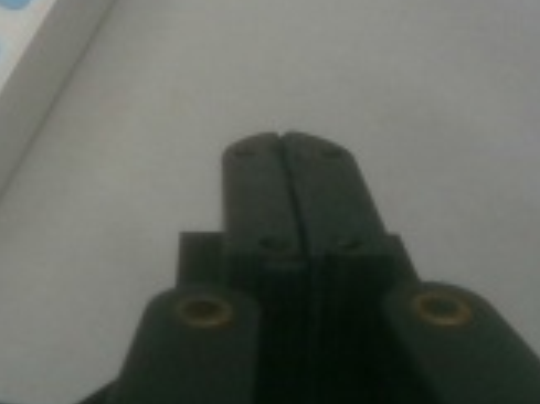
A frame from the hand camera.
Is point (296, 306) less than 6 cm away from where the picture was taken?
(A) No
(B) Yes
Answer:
A
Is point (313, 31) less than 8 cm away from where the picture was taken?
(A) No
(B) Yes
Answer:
A
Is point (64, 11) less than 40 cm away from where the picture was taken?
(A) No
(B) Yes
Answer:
B
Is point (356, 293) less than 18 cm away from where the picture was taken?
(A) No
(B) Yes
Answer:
B
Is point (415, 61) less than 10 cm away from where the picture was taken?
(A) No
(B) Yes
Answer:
A
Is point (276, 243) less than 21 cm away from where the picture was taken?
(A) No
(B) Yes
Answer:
B
